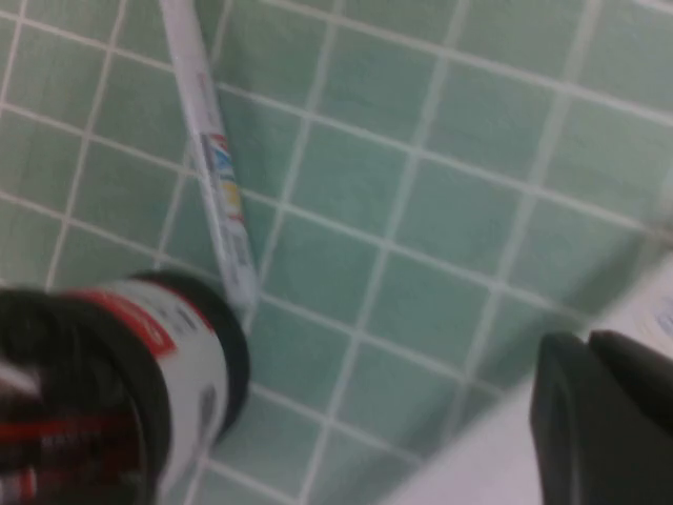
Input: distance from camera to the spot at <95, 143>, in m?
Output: 0.296 m
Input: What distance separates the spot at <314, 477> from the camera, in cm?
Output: 28.2 cm
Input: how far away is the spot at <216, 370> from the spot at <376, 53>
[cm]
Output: 14.6 cm
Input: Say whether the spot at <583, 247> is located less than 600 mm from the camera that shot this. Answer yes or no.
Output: yes
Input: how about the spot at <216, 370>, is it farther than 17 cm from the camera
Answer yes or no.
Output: yes
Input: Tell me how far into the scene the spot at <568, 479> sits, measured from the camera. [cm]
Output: 9.5 cm
